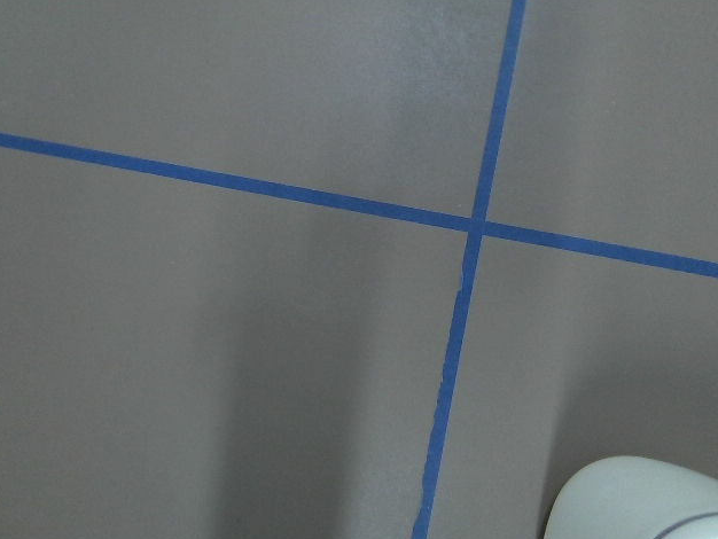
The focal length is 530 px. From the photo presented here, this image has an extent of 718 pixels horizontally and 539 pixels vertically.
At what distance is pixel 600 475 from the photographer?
318mm

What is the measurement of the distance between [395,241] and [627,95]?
19.3 cm

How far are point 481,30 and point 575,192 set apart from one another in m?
0.14

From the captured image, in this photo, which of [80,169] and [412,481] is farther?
[80,169]

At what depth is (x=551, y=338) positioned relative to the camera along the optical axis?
363 mm

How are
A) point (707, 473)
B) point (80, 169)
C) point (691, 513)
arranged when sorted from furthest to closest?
point (80, 169)
point (707, 473)
point (691, 513)

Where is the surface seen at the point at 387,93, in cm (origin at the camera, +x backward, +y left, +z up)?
(-38.2, -2.0, 12.7)

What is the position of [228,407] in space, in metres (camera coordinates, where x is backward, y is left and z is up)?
(-0.372, 0.091, -0.097)

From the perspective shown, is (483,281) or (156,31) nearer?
(483,281)

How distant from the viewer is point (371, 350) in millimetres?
369

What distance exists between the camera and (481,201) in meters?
0.37

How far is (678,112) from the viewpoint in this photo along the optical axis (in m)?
0.37

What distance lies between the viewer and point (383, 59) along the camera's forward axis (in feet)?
1.26

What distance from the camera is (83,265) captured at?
38.6cm

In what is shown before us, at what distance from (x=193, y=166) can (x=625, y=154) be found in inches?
12.11

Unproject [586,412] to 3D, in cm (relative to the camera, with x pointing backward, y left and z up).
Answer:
(-35.8, -15.4, -9.6)

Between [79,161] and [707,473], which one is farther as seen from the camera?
[79,161]

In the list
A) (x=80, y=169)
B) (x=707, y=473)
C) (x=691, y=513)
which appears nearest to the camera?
(x=691, y=513)

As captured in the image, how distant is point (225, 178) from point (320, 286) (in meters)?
0.10

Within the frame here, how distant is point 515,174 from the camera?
37.2cm

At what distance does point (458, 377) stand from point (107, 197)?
284mm

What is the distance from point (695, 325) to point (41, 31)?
520 millimetres

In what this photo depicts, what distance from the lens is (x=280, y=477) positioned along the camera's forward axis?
0.37 meters
